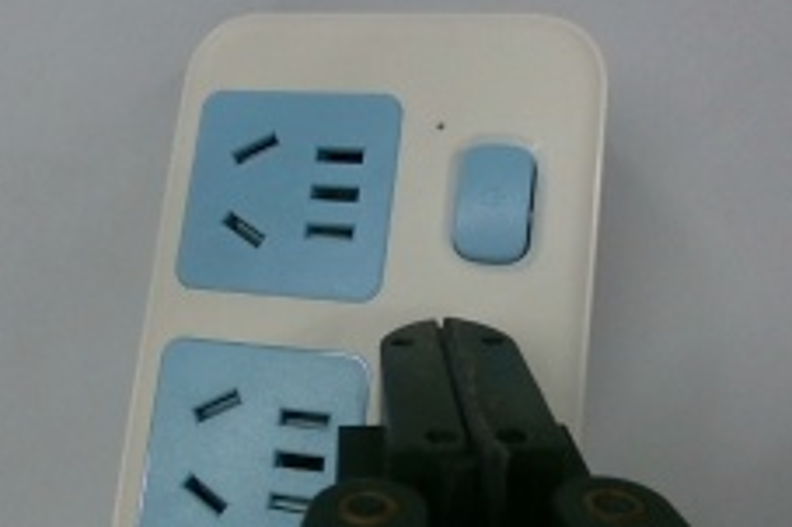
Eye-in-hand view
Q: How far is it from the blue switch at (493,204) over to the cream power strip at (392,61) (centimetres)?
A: 3.0cm
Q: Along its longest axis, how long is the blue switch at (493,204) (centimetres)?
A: 1.8cm
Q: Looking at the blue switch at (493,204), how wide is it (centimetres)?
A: 1.1cm
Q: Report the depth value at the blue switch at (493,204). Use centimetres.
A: 11.3cm
